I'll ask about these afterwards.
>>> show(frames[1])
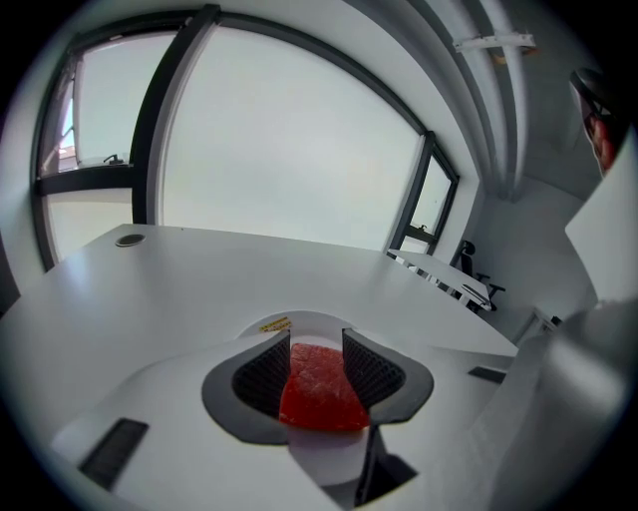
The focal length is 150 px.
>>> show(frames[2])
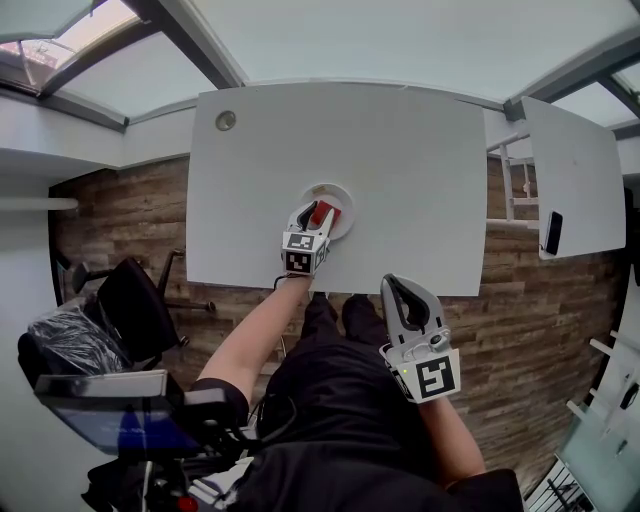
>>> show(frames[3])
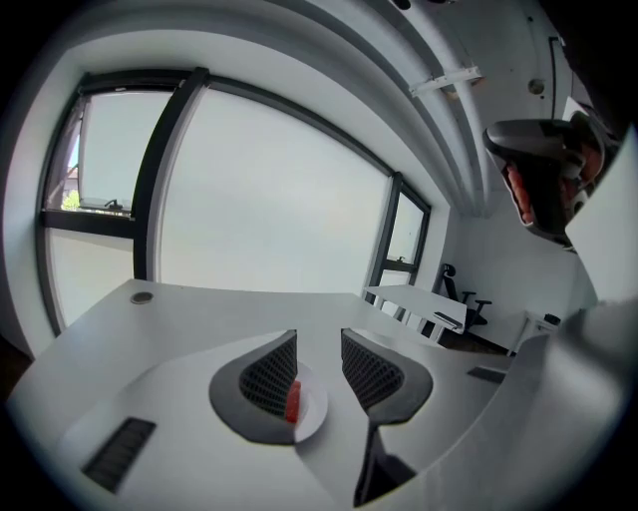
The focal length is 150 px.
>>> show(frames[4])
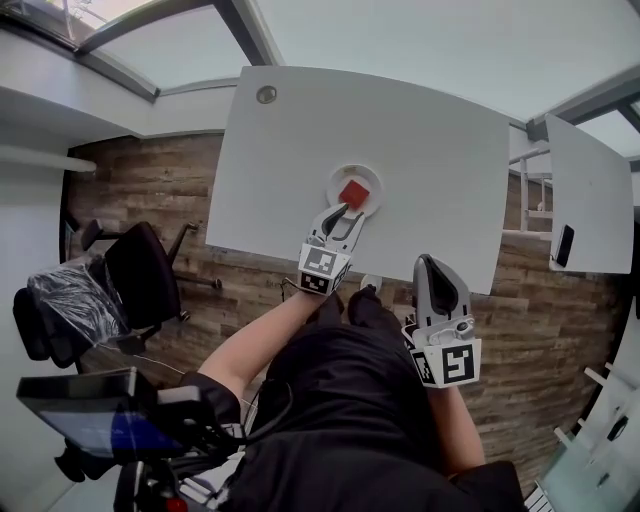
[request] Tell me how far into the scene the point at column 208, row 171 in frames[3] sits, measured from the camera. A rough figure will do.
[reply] 23 inches.
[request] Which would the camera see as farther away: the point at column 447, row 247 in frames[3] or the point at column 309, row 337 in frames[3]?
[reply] The point at column 447, row 247 in frames[3].
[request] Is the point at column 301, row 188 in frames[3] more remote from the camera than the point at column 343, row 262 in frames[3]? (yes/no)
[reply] No.
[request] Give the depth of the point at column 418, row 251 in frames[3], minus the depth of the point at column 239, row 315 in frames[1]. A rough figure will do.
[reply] 63 inches.
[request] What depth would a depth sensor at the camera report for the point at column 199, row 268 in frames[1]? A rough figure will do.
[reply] 8 inches.
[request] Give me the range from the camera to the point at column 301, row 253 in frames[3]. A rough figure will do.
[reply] 38 inches.
